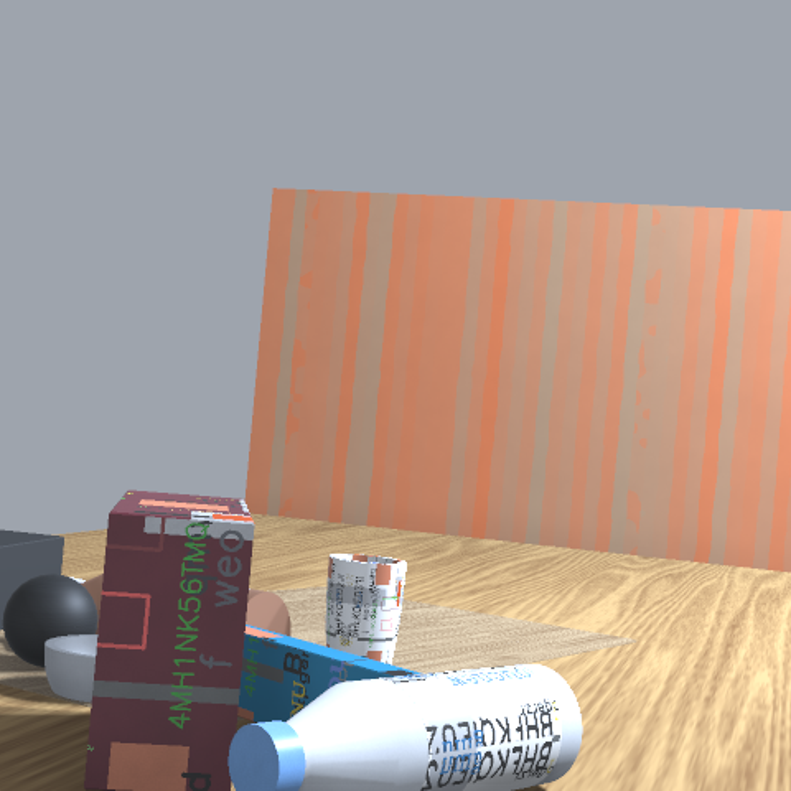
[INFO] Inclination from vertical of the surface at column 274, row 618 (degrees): 0°
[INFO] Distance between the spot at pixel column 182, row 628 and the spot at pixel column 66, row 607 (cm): 24.9 cm
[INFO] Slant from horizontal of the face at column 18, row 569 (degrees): 90°
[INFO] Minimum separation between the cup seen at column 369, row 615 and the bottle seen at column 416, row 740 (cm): 17.6 cm
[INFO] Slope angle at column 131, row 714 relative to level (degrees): 90°
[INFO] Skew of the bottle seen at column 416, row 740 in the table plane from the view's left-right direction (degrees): 45°
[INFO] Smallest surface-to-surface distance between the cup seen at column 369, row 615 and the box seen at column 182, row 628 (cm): 12.4 cm
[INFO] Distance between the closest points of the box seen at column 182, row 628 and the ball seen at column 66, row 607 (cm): 9.6 cm
